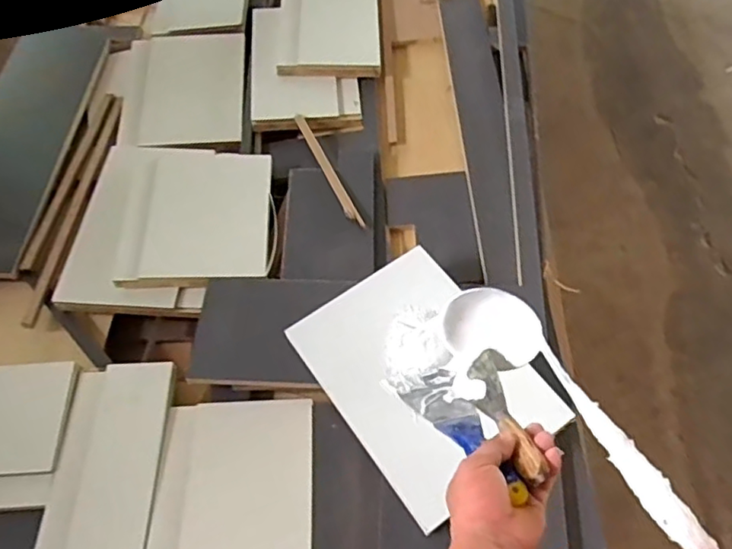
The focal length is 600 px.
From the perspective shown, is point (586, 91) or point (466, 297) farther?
point (586, 91)

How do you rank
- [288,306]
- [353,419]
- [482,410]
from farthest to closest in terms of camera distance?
[288,306], [353,419], [482,410]

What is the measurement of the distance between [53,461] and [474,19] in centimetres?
121.8

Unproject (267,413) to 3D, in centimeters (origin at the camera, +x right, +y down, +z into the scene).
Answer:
(-15.1, 21.2, 92.2)

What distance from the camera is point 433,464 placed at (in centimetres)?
84.6

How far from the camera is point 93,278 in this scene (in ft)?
3.517

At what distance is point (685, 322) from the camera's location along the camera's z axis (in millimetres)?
1501

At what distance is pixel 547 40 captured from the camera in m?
2.197

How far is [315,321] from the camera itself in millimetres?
921

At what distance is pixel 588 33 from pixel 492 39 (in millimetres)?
991

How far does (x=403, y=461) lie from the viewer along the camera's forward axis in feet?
2.777

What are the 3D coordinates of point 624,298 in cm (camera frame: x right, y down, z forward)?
(68.4, 6.3, 159.6)

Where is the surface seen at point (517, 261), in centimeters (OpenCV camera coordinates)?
(26.0, -2.3, 103.0)

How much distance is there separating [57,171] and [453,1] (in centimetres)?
96.0

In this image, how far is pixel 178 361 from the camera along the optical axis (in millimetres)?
1043

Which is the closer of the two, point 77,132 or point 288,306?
point 288,306

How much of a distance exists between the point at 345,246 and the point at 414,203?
172 mm

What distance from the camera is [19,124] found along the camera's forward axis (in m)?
1.416

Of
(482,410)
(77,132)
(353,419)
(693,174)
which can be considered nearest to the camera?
(482,410)

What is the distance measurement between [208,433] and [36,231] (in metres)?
0.572

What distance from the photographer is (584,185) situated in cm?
178.2

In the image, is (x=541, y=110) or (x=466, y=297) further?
(x=541, y=110)

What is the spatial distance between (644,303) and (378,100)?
0.876m
